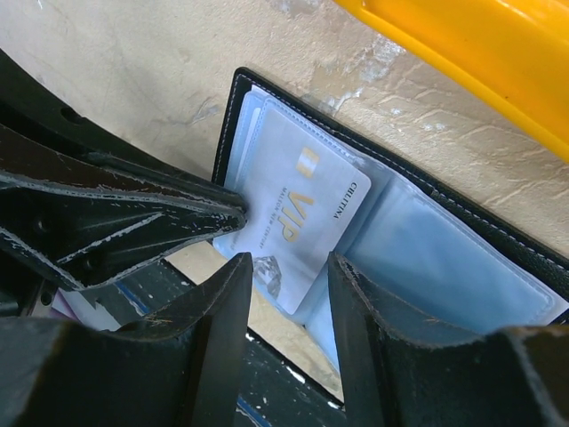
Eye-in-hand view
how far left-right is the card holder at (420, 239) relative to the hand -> My estimate is 4.7 centimeters to the right.
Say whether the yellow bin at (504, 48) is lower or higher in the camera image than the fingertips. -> The yellow bin at (504, 48) is higher in the camera image.
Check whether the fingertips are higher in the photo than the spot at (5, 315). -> Yes.
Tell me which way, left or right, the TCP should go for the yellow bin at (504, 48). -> Right, judging by the image.
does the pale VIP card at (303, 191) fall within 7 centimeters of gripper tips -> yes
